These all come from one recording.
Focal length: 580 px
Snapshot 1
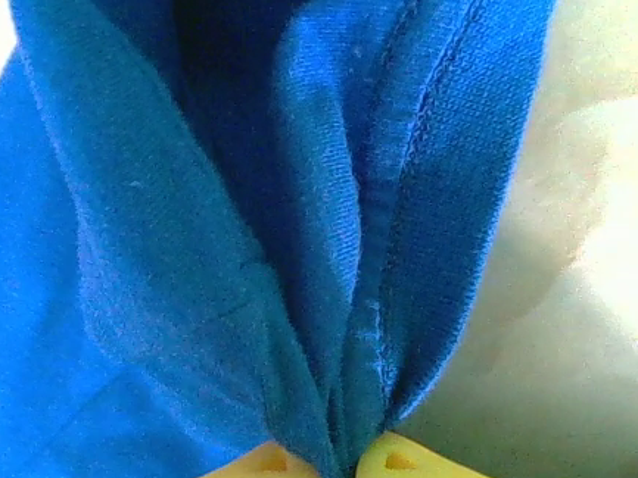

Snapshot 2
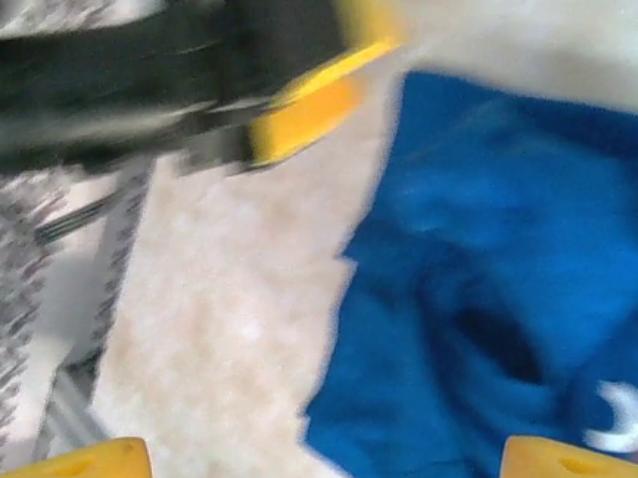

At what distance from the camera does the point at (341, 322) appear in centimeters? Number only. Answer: 36.2
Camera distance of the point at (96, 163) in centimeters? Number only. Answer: 23.9
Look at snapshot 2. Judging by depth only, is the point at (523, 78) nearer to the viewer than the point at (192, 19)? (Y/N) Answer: N
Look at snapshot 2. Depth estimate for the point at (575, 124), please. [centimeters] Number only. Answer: 27.5
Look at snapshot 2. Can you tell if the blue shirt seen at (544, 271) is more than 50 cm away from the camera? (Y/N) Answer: N
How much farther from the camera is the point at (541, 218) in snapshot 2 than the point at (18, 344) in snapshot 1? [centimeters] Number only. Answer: 6.1
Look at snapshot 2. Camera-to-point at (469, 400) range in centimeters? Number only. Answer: 25.7
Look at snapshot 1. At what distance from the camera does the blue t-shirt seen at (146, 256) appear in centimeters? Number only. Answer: 8.9
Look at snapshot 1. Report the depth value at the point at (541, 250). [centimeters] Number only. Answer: 10.9
